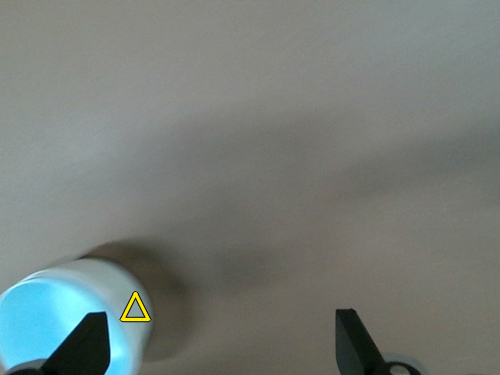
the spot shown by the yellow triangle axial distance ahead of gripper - 0.144m
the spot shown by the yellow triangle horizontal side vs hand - left
